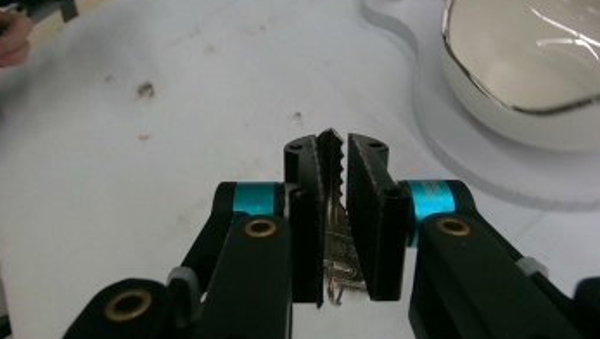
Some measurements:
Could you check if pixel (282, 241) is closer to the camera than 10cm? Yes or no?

yes

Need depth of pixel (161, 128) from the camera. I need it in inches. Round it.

Roughly 13in from the viewpoint.

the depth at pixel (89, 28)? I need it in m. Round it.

Pixel (89, 28) sits about 0.42m away.

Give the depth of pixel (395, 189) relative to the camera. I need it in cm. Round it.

8cm from the camera.

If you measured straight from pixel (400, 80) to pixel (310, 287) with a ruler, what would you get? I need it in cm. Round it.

Estimated: 25cm.

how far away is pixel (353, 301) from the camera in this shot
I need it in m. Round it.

Approximately 0.23m.

